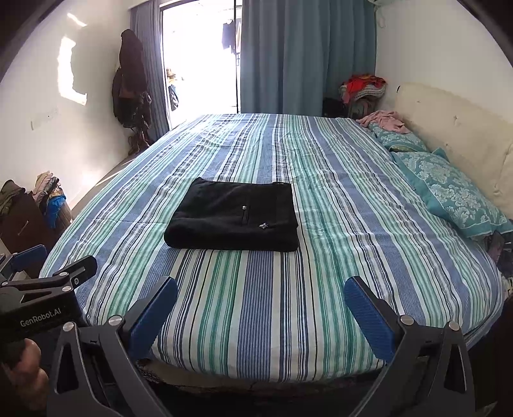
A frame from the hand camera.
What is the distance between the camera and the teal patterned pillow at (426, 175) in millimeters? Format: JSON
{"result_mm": 606}
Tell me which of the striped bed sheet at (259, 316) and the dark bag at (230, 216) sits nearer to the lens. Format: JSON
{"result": "striped bed sheet"}
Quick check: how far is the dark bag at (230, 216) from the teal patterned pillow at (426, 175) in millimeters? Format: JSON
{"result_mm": 821}
